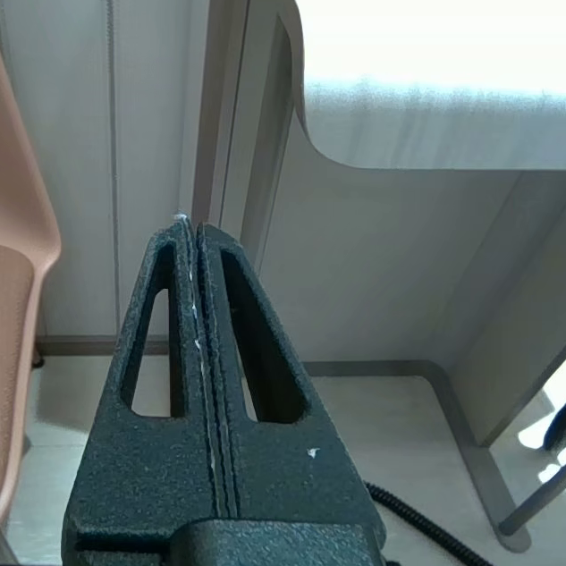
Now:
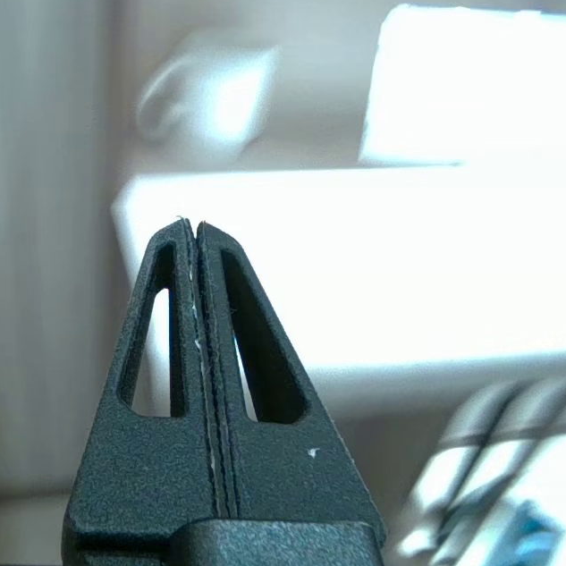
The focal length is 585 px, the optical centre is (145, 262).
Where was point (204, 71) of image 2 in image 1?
out of view
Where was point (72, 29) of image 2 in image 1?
out of view
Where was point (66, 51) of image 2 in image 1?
out of view
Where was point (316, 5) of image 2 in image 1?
out of view
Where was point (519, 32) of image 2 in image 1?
out of view
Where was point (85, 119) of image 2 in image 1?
out of view
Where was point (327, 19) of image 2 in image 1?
out of view
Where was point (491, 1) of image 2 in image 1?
out of view
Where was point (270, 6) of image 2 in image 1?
out of view
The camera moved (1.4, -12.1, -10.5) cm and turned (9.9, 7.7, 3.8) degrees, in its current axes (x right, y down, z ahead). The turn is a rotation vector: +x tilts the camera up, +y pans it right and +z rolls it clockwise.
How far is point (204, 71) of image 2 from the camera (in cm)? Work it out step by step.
In image 1: out of view, so can't triangulate
Depth by eye ≈ 59.4 cm
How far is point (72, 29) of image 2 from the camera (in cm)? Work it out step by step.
In image 1: out of view, so can't triangulate
Depth by eye ≈ 61.3 cm
